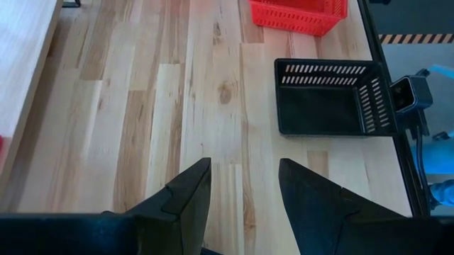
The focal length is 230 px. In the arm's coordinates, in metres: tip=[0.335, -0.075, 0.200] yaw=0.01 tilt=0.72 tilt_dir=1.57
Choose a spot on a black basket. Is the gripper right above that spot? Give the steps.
Black basket: pixel (333, 98)
Where the gripper would land: (235, 201)
Gap right in the picture ≈ 0.159 m
Gap up in the picture ≈ 0.158 m
Picture right, in the arm's axes = (cos(yaw), sin(yaw)) = (cos(0.01), sin(0.01)) = (1.000, 0.010)
Picture up, in the arm's axes = (-sin(yaw), cos(yaw)) = (-0.010, 1.000)
Move = gap right × picture right + gap up × picture up = 0.159 × (1.000, 0.010) + 0.158 × (-0.010, 1.000) = (0.157, 0.160) m
Goal = tip + move = (0.335, -0.075) + (0.157, 0.160) = (0.492, 0.085) m
Length of the move = √(0.157² + 0.160²) = 0.224 m
Lined up (within 0.02 m)? 0.224 ≥ 0.02, so no
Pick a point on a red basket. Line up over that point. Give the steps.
Red basket: pixel (309, 17)
Where the gripper would land: (235, 201)
Gap right in the picture ≈ 0.118 m
Gap up in the picture ≈ 0.274 m
Picture right, in the arm's axes = (cos(yaw), sin(yaw)) = (cos(0.01), sin(0.01)) = (1.000, 0.010)
Picture up, in the arm's axes = (-sin(yaw), cos(yaw)) = (-0.010, 1.000)
Move = gap right × picture right + gap up × picture up = 0.118 × (1.000, 0.010) + 0.274 × (-0.010, 1.000) = (0.115, 0.275) m
Goal = tip + move = (0.335, -0.075) + (0.115, 0.275) = (0.450, 0.200) m
Length of the move = √(0.115² + 0.275²) = 0.298 m
Lined up to begin with (within 0.02 m)? 0.298 ≥ 0.02, so no
